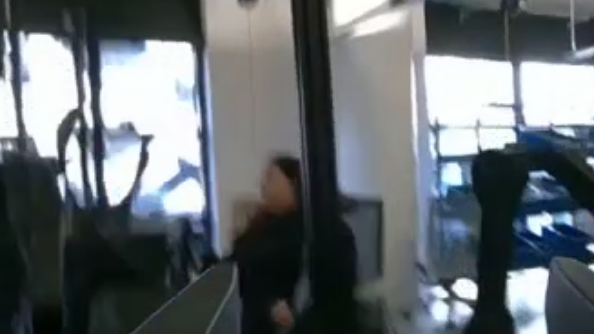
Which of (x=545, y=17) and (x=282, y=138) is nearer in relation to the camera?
(x=282, y=138)

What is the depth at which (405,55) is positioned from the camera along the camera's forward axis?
15.727 ft

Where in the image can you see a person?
(278,233)

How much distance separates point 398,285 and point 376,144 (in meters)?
1.133

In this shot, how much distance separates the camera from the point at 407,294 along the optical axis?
4.529 m

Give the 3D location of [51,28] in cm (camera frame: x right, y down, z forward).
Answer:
(-173.4, -98.3, 430.6)

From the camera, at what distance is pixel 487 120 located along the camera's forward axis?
5.117m

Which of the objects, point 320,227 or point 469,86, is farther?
point 469,86

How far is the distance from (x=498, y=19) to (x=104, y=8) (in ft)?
11.132

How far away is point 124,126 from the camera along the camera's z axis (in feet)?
14.087

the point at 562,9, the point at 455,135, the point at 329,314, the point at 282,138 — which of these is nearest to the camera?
the point at 329,314

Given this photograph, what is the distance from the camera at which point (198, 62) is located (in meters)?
4.522

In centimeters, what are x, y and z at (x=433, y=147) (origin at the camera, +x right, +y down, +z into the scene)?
(114.4, -15.7, 488.4)

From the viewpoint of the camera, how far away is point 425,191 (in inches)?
185.74

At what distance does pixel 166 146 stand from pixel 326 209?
3.751 m

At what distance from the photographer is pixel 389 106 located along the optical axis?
186.59 inches

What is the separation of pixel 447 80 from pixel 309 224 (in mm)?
4637

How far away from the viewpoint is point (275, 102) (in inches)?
181.53
